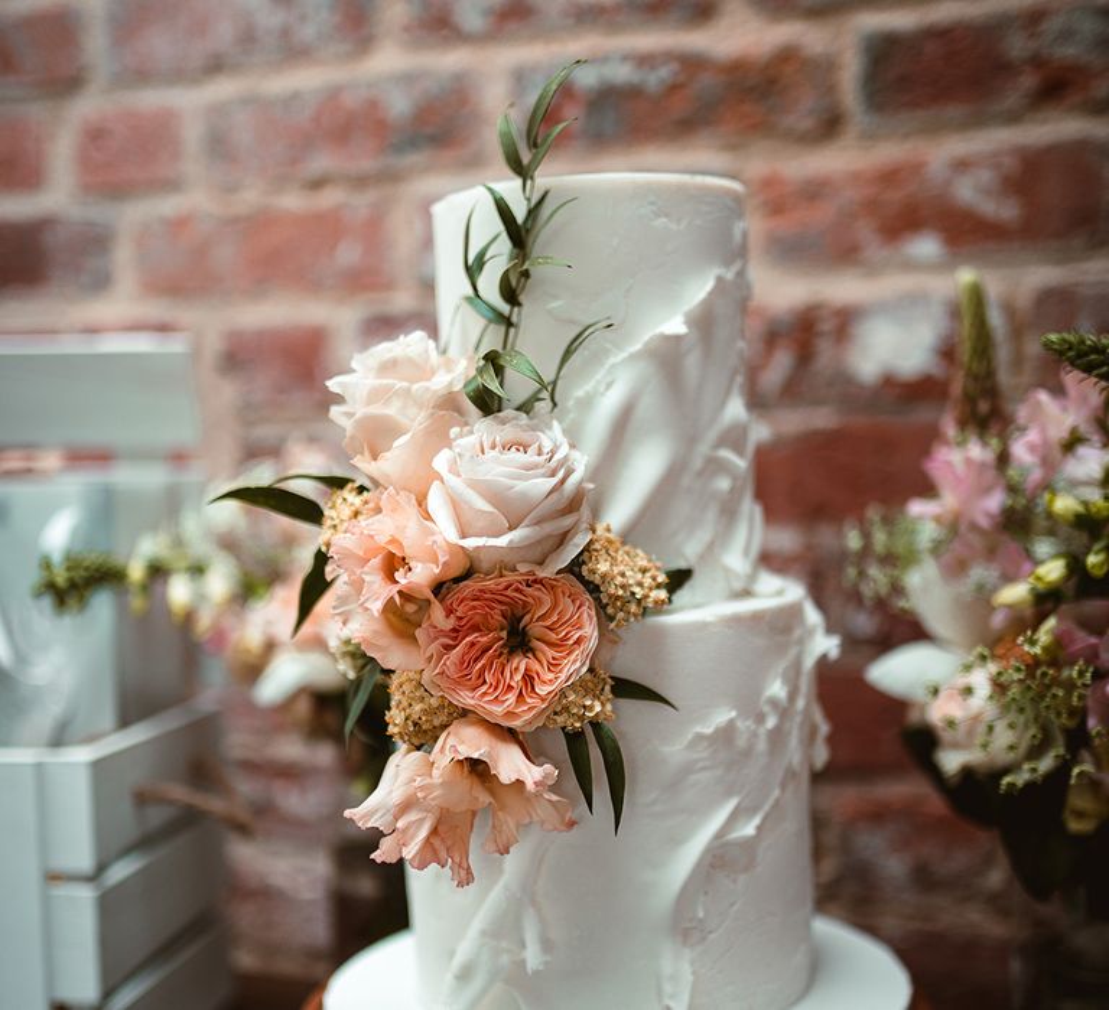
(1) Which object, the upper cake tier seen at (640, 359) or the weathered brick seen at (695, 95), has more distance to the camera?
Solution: The weathered brick
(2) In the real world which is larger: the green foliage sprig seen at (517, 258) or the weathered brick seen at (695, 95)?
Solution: The weathered brick
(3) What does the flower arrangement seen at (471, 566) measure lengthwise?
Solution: ~0.344 metres
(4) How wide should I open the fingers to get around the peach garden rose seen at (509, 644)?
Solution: ~0.081 metres
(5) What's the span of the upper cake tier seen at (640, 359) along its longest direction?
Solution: ~0.215 metres
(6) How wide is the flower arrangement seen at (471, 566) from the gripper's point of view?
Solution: ~0.209 metres
